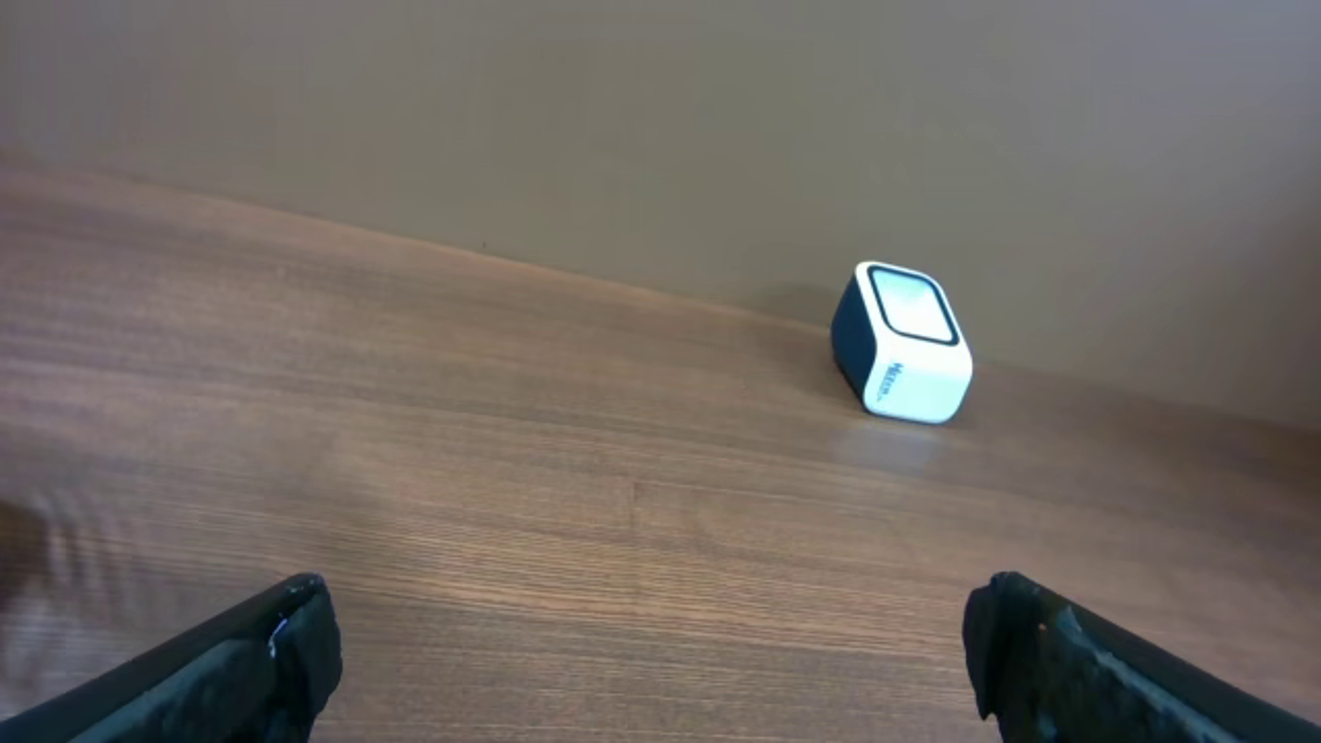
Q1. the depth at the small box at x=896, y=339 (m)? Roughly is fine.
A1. About 0.52 m.

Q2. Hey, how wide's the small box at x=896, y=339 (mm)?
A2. About 115 mm.

